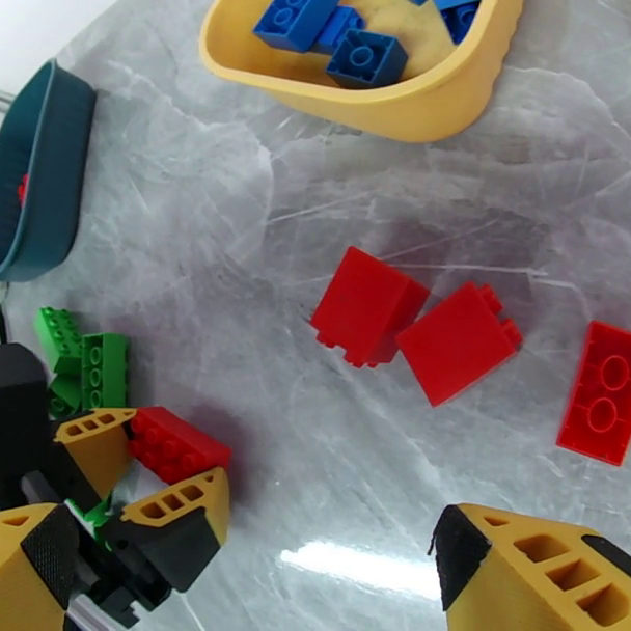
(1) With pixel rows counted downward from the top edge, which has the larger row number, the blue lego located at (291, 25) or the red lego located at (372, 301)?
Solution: the red lego
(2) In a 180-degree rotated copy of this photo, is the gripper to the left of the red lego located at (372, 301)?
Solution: no
